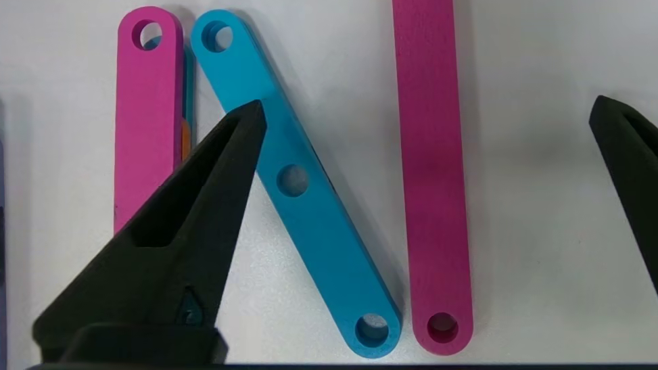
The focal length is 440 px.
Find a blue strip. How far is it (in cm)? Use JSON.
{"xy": [317, 222], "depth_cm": 13.2}
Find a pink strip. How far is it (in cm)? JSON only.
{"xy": [434, 188], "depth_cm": 12.8}
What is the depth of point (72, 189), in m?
0.148
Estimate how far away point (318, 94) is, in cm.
14.0
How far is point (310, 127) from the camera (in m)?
0.140
